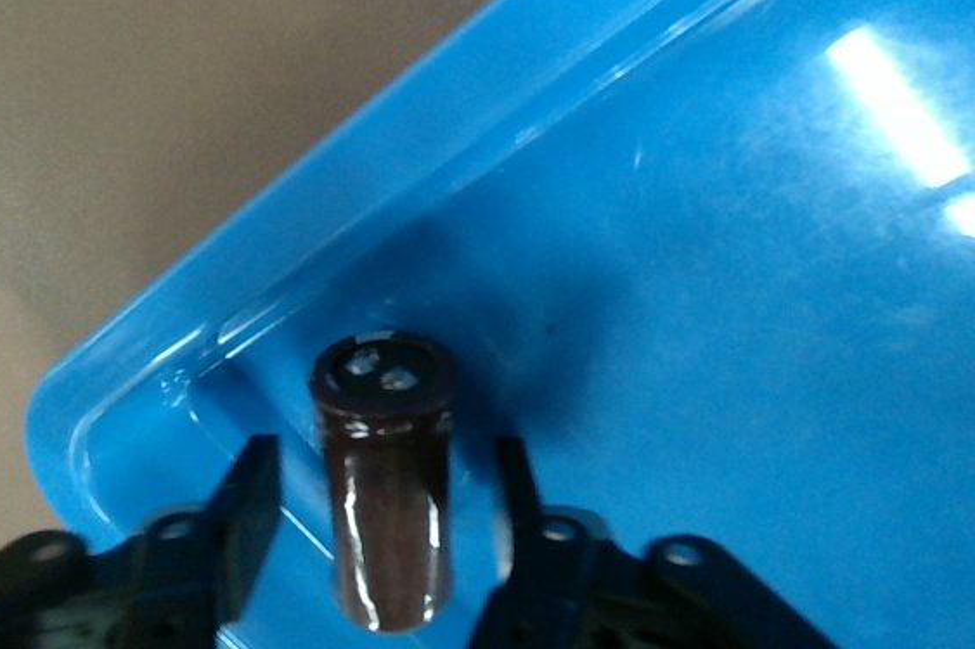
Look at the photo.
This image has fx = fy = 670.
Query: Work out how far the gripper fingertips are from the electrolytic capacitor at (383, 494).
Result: 1.8 inches.
